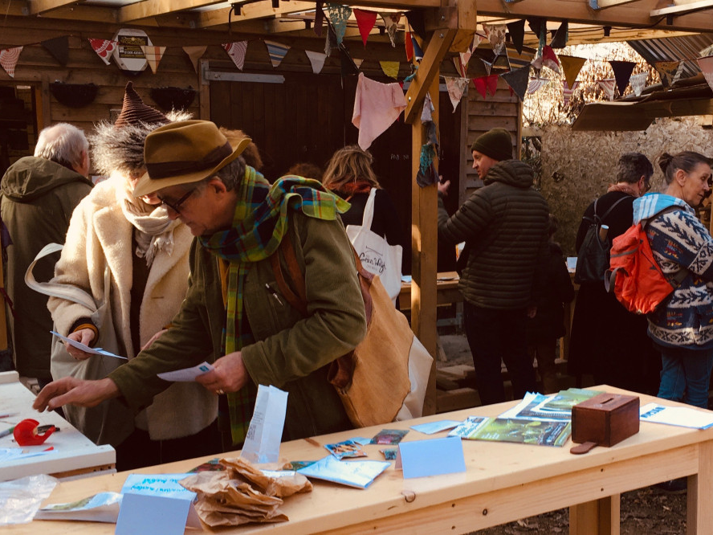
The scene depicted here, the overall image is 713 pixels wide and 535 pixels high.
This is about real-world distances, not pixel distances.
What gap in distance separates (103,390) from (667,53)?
16.2 ft

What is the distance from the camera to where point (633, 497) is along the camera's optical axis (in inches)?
177

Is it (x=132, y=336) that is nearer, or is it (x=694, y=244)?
(x=132, y=336)

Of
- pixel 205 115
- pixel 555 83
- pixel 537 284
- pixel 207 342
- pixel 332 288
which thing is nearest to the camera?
pixel 332 288

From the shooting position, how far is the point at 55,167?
4.34m

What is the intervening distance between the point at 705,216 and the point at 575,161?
3222mm

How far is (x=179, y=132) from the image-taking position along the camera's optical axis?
2.11 metres

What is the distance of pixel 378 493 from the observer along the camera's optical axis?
73.5 inches

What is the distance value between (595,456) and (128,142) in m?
1.77

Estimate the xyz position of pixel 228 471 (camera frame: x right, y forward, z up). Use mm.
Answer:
(-275, 1777, -439)

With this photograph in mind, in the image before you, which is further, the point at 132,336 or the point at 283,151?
the point at 283,151

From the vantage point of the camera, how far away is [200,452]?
3050 millimetres

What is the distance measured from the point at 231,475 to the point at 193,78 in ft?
18.9

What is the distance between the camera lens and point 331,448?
2197 mm

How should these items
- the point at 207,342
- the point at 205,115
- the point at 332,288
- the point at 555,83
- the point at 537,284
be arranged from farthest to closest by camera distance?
the point at 555,83 > the point at 205,115 > the point at 537,284 > the point at 207,342 > the point at 332,288

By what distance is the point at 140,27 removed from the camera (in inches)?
261

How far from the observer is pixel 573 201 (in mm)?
10831

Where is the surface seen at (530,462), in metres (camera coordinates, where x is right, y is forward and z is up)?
(0.44, 2.06, -0.49)

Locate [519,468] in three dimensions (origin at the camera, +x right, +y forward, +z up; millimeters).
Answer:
(399, 2012, -493)

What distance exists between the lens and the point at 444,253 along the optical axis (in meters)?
8.76

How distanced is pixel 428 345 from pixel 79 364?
7.91ft

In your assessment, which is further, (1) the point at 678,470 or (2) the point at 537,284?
(2) the point at 537,284

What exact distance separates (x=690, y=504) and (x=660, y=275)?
75.1 inches
